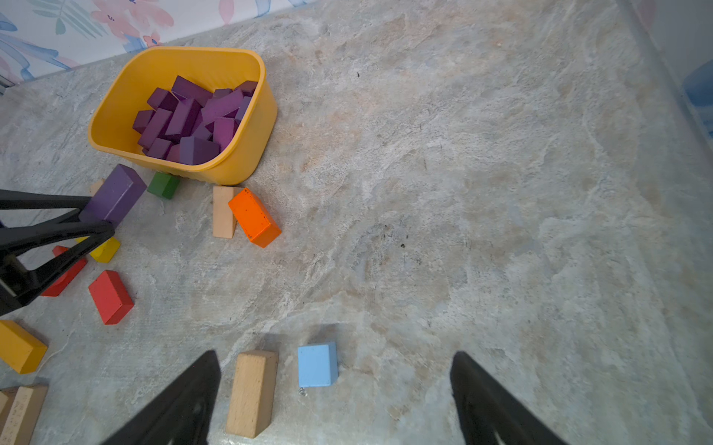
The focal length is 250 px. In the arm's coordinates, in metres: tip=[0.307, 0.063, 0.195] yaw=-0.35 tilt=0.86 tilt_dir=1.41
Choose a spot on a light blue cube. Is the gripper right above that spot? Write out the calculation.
Light blue cube: pixel (318, 371)
Where the gripper would land: (378, 342)
Gap right in the picture ~ -0.055 m
Gap up in the picture ~ -0.023 m
Picture right, in the arm's axes = (cos(yaw), sin(yaw)) = (cos(-0.35), sin(-0.35)) = (0.939, -0.343)
Picture up, in the arm's axes = (-sin(yaw), cos(yaw)) = (0.343, 0.939)
Move = gap right * picture right + gap up * picture up = -0.055 * (0.939, -0.343) + (-0.023) * (0.343, 0.939) = (-0.060, -0.003) m
Goal = tip + move = (0.307, 0.063) + (-0.060, -0.003) = (0.247, 0.060) m
Length of the move = sqrt((-0.060)**2 + (-0.003)**2) = 0.060 m
Lined up (within 0.02 m)? 0.060 >= 0.02, so no
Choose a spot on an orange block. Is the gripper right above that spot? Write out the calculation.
Orange block: pixel (256, 221)
Where the gripper would land: (378, 342)
Gap right in the picture ~ -0.135 m
Gap up in the picture ~ 0.122 m
Picture right, in the arm's axes = (cos(yaw), sin(yaw)) = (cos(-0.35), sin(-0.35)) = (0.939, -0.343)
Picture up, in the arm's axes = (-sin(yaw), cos(yaw)) = (0.343, 0.939)
Move = gap right * picture right + gap up * picture up = -0.135 * (0.939, -0.343) + 0.122 * (0.343, 0.939) = (-0.085, 0.161) m
Goal = tip + move = (0.307, 0.063) + (-0.085, 0.161) = (0.222, 0.224) m
Length of the move = sqrt((-0.085)**2 + 0.161**2) = 0.182 m
Lined up (within 0.02 m)? 0.182 >= 0.02, so no
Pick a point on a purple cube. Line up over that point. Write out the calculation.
Purple cube: pixel (115, 198)
Where the gripper would land: (378, 342)
Gap right in the picture ~ -0.242 m
Gap up in the picture ~ 0.121 m
Picture right, in the arm's axes = (cos(yaw), sin(yaw)) = (cos(-0.35), sin(-0.35)) = (0.939, -0.343)
Picture up, in the arm's axes = (-sin(yaw), cos(yaw)) = (0.343, 0.939)
Move = gap right * picture right + gap up * picture up = -0.242 * (0.939, -0.343) + 0.121 * (0.343, 0.939) = (-0.186, 0.197) m
Goal = tip + move = (0.307, 0.063) + (-0.186, 0.197) = (0.121, 0.260) m
Length of the move = sqrt((-0.186)**2 + 0.197**2) = 0.271 m
Already lined up (within 0.02 m)? 0.271 >= 0.02, so no
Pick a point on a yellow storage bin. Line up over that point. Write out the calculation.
Yellow storage bin: pixel (214, 67)
Where the gripper would land: (378, 342)
Gap right in the picture ~ -0.216 m
Gap up in the picture ~ 0.342 m
Picture right, in the arm's axes = (cos(yaw), sin(yaw)) = (cos(-0.35), sin(-0.35)) = (0.939, -0.343)
Picture up, in the arm's axes = (-sin(yaw), cos(yaw)) = (0.343, 0.939)
Move = gap right * picture right + gap up * picture up = -0.216 * (0.939, -0.343) + 0.342 * (0.343, 0.939) = (-0.086, 0.395) m
Goal = tip + move = (0.307, 0.063) + (-0.086, 0.395) = (0.221, 0.458) m
Length of the move = sqrt((-0.086)**2 + 0.395**2) = 0.404 m
Already lined up (within 0.02 m)? 0.404 >= 0.02, so no
